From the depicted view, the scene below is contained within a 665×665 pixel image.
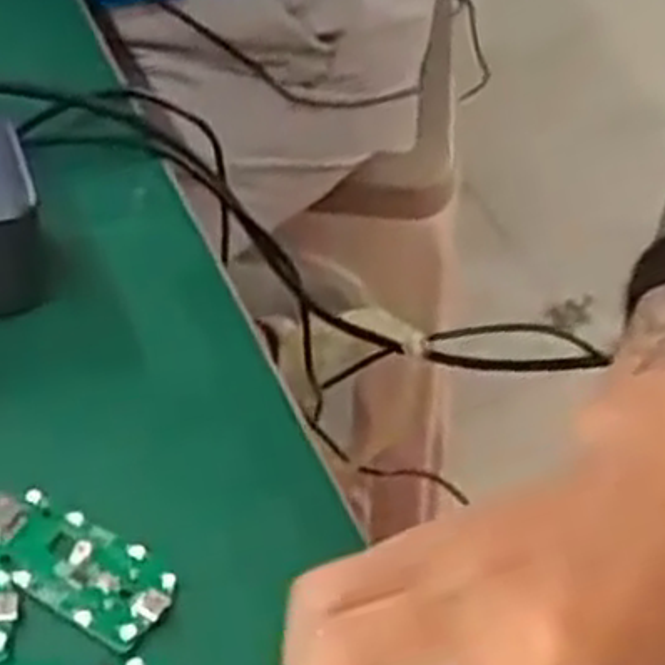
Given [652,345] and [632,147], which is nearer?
[652,345]

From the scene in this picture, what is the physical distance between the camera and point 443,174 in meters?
0.85

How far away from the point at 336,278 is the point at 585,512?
0.53m

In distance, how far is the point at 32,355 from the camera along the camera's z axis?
412 mm

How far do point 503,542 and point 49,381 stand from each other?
0.17 metres

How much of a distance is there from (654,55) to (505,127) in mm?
265

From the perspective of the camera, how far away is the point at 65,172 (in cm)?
46.2

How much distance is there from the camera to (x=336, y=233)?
83.8cm

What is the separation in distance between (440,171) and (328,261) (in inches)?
3.85

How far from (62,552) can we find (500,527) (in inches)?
5.09

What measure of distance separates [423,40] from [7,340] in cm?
43.0

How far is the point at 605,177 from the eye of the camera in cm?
144.8

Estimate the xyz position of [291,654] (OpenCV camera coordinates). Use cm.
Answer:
(-1.0, 8.2, 30.5)

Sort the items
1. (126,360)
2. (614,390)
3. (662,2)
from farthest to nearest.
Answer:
1. (662,2)
2. (126,360)
3. (614,390)

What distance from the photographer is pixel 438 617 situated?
301mm

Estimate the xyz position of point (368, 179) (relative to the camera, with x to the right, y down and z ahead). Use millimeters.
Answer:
(23, -102, 831)

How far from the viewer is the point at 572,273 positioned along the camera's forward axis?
4.508 feet

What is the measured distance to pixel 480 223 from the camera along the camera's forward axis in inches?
53.50

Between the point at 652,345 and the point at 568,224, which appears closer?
the point at 652,345

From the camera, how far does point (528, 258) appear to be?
1.35 meters

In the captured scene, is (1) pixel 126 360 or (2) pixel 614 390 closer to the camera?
(2) pixel 614 390

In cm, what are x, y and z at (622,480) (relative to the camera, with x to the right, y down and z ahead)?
(8.2, 4.2, 35.0)

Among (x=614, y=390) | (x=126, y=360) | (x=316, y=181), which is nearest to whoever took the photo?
(x=614, y=390)
